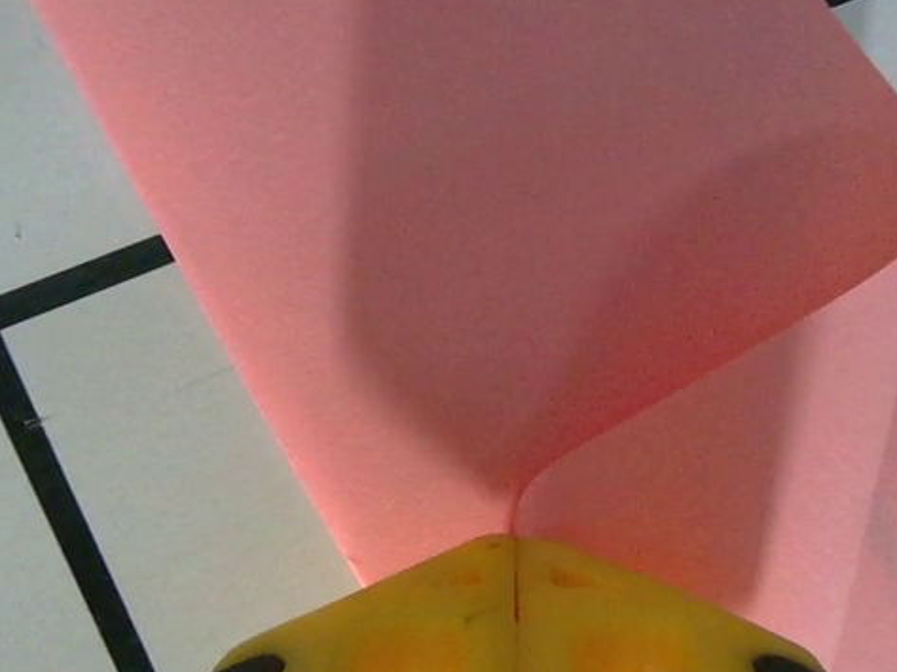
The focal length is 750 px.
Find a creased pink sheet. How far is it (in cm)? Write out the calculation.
Location: (541, 198)
Opposite edges: (273, 427), (886, 85)
Size in the image = √((886 - 273)² + (427 - 85)²) = 702 px
True size ≈ 10.2 cm
Distance = focal length · true size / size in the image = 750 · 10.2 / 702 = 10.9 cm
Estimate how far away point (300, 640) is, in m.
0.067
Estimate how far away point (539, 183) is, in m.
0.104
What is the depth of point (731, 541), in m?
0.108
